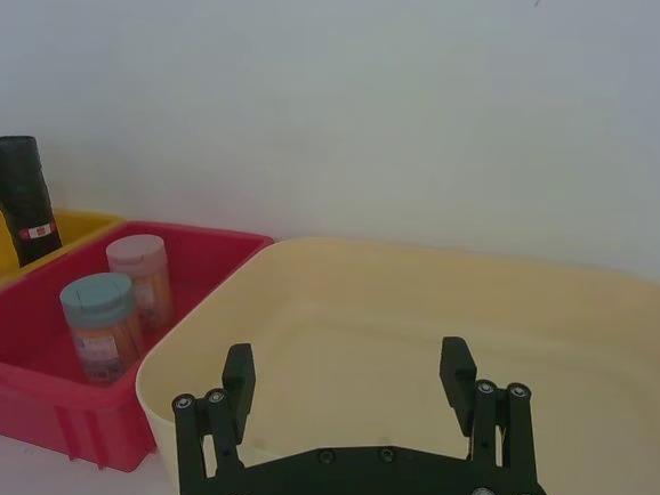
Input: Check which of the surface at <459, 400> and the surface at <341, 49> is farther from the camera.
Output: The surface at <341, 49>.
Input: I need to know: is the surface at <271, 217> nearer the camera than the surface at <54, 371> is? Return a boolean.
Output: False
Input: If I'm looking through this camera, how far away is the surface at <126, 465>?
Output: About 28.0 cm.
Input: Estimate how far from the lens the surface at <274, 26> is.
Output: About 38.1 cm.
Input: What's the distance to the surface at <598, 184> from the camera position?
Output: About 36.2 cm.
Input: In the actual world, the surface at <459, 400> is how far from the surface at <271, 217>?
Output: About 33.3 cm.
